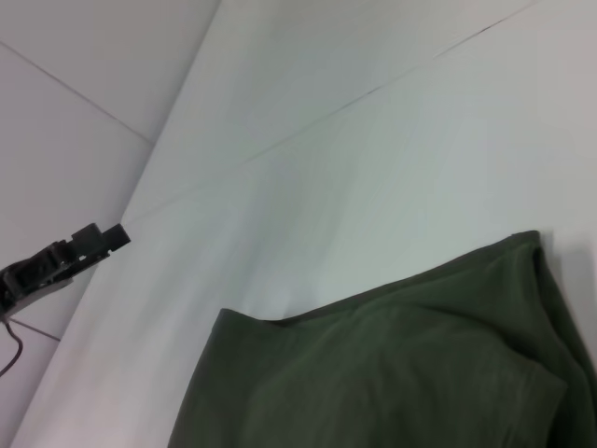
What's the camera depth reading for the shirt at (392,374)?
1. 58 cm
2. 27 cm
3. 12 cm
4. 6 cm
2.
How much farther than point (411,133) is point (302,120) from the camera?
1. 17 cm
2. 6 cm
3. 29 cm
4. 10 cm
1.
Need to know the nearer one: point (183,49) or point (456,35).
1. point (456,35)
2. point (183,49)
1.
Point (369,33) or point (299,42), farther from camera?
1. point (369,33)
2. point (299,42)
2.
If I'm looking through this camera, how far away is point (276,220)?
1. 26 cm
2. 54 cm
2.
Give the 3D distance separating point (183,49) and the shirt at (392,374).
1. 447 cm
2. 48 cm
3. 213 cm
4. 101 cm
4.
what's the real distance point (299,42) to point (276,220)
1. 66 cm
2. 31 cm
2.
